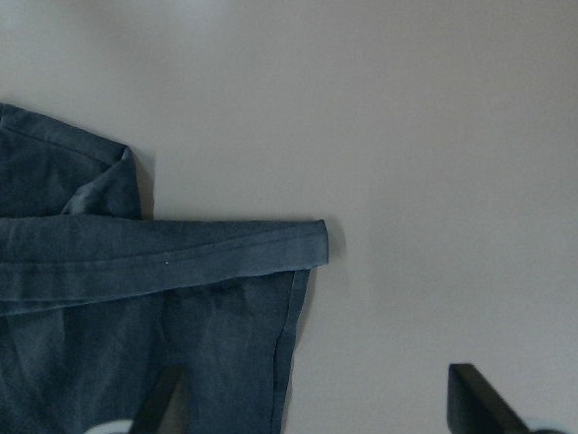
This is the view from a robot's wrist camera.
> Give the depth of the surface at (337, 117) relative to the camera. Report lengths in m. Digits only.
0.284
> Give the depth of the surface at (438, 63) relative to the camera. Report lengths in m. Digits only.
0.288
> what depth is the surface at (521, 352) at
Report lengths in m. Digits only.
0.251
